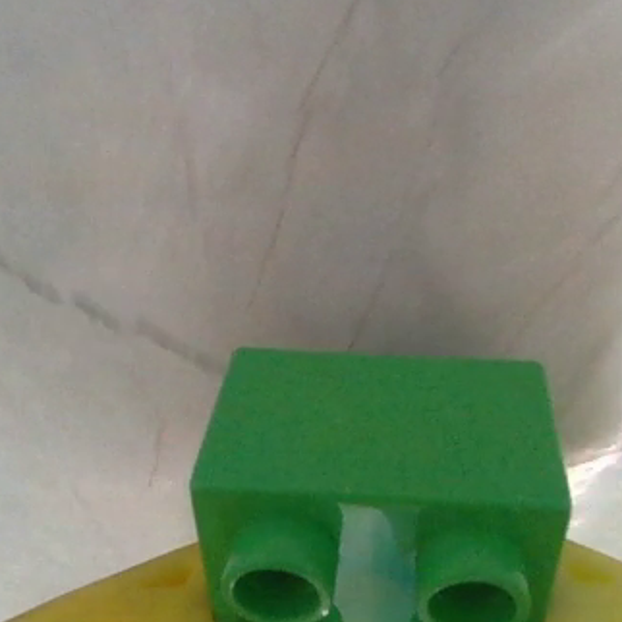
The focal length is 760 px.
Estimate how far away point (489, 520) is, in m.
0.06
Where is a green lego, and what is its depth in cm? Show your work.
Pixel: (383, 501)
Edge pixels: (203, 553), (559, 553)
Apparent size = 559 - 203 = 356 px
Physical size ≈ 3.1 cm
Distance from the camera = focal length * physical size / apparent size = 760 * 3.1 / 356 = 6.6 cm
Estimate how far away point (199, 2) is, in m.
0.08
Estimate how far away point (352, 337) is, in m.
0.09
